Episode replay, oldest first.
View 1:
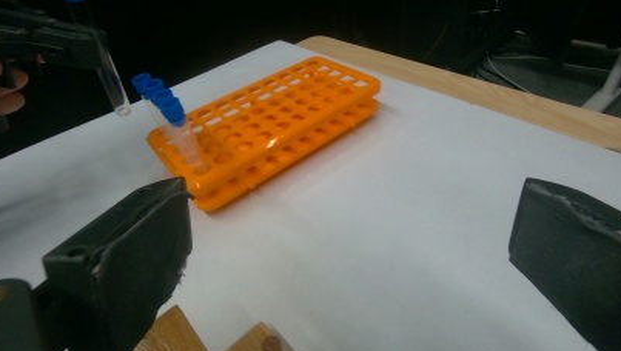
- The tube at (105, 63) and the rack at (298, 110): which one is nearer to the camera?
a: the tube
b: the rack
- a: the tube
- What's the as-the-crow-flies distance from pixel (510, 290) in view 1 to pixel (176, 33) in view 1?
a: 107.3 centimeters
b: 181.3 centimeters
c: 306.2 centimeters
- a: 107.3 centimeters
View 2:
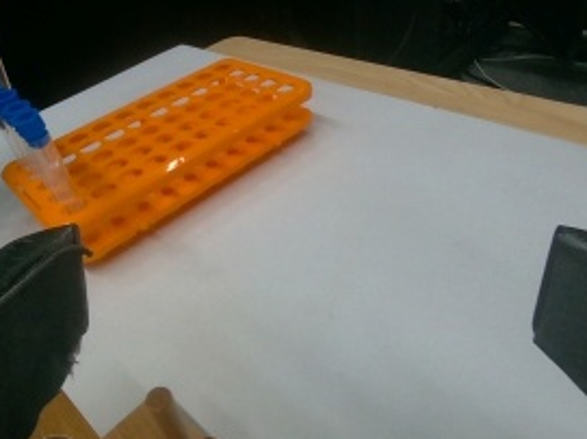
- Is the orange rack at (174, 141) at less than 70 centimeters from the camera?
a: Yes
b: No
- a: Yes
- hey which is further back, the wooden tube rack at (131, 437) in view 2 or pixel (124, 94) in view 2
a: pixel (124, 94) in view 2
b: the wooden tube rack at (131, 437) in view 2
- a: pixel (124, 94) in view 2
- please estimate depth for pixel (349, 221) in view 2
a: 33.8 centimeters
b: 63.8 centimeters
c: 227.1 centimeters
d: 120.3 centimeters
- a: 33.8 centimeters
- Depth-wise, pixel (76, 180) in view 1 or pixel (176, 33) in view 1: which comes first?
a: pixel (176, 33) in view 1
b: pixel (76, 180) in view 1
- b: pixel (76, 180) in view 1
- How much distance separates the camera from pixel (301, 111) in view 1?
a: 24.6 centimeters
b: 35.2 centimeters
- b: 35.2 centimeters
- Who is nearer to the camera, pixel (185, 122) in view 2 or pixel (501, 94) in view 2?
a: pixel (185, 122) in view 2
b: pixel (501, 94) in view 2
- a: pixel (185, 122) in view 2
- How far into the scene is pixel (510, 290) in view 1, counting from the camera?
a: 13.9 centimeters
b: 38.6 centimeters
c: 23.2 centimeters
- c: 23.2 centimeters
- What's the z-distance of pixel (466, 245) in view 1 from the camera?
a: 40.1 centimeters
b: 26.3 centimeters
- b: 26.3 centimeters
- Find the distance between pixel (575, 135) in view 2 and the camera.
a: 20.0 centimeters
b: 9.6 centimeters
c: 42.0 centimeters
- c: 42.0 centimeters
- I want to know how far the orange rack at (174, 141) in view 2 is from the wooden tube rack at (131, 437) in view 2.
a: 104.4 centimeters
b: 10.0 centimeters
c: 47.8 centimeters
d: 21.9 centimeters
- d: 21.9 centimeters
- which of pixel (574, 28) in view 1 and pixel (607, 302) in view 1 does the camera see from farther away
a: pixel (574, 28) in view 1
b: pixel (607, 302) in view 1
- a: pixel (574, 28) in view 1
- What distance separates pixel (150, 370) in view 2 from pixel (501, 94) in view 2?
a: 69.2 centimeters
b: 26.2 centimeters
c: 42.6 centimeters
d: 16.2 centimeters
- c: 42.6 centimeters
